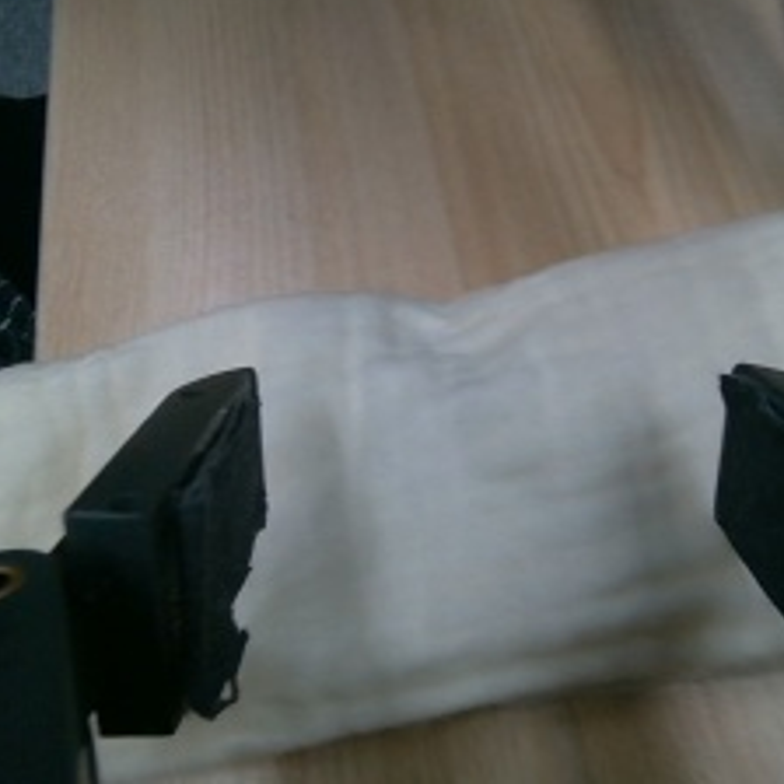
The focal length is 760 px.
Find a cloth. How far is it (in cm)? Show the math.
Location: (495, 561)
Endpoints: (520, 282), (595, 681)
Size in pixels = √((595 - 520)² + (681 - 282)²) = 406 px
True size ≈ 6.9 cm
Depth = focal length · true size / size in pixels = 760 · 6.9 / 406 = 12.9 cm
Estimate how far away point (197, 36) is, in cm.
17.8
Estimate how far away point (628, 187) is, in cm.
15.2
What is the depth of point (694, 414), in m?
0.13
